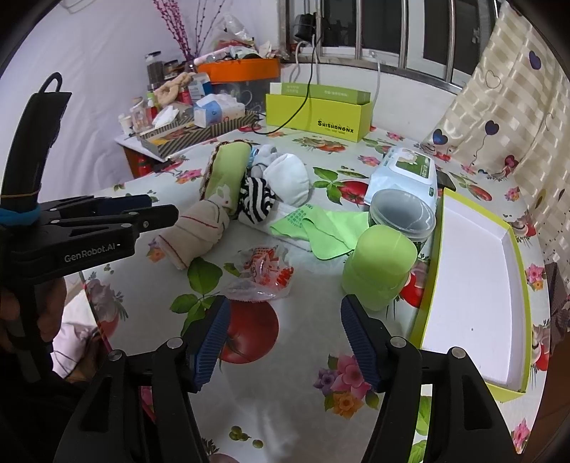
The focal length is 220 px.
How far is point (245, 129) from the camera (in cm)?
53.4
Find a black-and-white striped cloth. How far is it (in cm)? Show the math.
Position in the image: (256, 201)
Endpoints: (253, 223), (260, 178)
Span in the image = sqrt((260 - 253)^2 + (223 - 178)^2) = 46 px
Physical span: about 5.0 cm
Distance = focal length * physical span / span in the image = 220 * 5.0 / 46 = 23.9 cm
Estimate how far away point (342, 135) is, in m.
0.479
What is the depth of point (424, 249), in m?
0.230
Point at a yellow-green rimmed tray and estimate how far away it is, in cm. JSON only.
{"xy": [464, 270], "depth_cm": 20.3}
